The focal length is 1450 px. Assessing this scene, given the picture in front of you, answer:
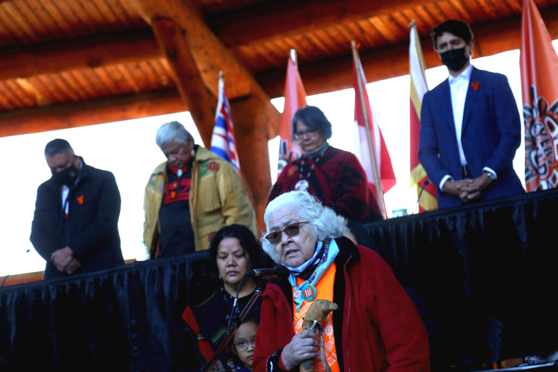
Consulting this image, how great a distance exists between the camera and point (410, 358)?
13.1 ft

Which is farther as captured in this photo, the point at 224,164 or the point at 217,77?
the point at 217,77

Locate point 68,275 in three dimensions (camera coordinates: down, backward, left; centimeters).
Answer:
(45, -730, 106)

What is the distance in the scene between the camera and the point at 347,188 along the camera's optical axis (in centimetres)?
711

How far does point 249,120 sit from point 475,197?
7403 millimetres

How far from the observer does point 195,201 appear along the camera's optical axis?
7.69 meters

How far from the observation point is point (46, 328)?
717 centimetres

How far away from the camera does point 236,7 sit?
1336 centimetres

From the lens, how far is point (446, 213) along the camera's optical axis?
6237mm

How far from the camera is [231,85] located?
1395 cm

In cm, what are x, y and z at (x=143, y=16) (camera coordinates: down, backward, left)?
(-142, -1214, 113)

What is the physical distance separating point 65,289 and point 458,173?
200 centimetres

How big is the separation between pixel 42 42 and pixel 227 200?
672cm

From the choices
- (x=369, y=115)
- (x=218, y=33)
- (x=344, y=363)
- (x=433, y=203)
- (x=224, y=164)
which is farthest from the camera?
(x=218, y=33)

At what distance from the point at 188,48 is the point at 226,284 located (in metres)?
6.75

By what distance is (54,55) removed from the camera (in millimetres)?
13839

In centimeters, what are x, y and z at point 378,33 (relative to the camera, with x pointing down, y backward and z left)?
(-145, -1381, -95)

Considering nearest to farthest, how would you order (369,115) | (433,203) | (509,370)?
(509,370), (433,203), (369,115)

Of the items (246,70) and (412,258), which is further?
(246,70)

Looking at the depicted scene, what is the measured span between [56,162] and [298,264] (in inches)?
152

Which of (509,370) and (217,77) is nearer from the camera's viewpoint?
(509,370)

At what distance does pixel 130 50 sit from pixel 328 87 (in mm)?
2033

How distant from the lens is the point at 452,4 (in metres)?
12.9
